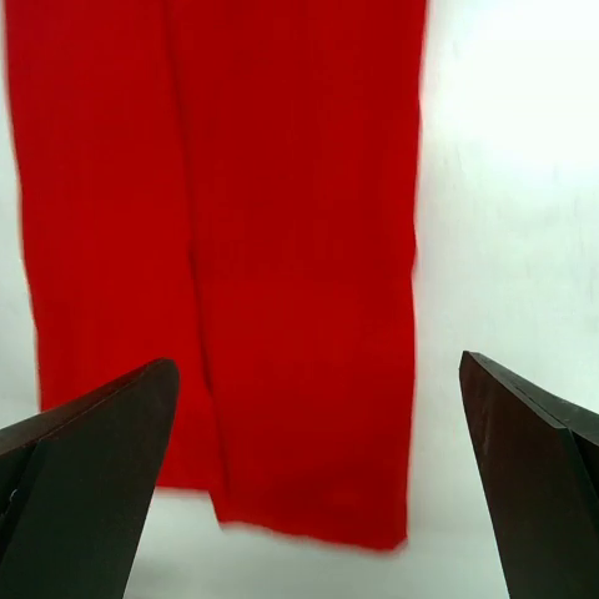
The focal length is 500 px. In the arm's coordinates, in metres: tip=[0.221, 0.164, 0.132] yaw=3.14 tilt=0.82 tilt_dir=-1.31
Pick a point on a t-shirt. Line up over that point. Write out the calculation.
T-shirt: at (222, 250)
Where the gripper would land: (383, 321)
Error right in the image: about -0.088 m
Error up in the image: about 0.038 m
Image right, in the arm's axes = (cos(yaw), sin(yaw)) = (cos(3.14), sin(3.14)) = (-1.000, 0.002)
Image up, in the arm's axes = (-sin(yaw), cos(yaw)) = (-0.002, -1.000)
Move = error right * image right + error up * image up = -0.088 * (-1.000, 0.002) + 0.038 * (-0.002, -1.000) = (0.088, -0.038) m
Target = tip + move = (0.221, 0.164) + (0.088, -0.038) = (0.309, 0.126) m
Distance to move = sqrt(0.088^2 + (-0.038)^2) = 0.096 m
Lined up already (within 0.02 m)? 0.096 >= 0.02, so no
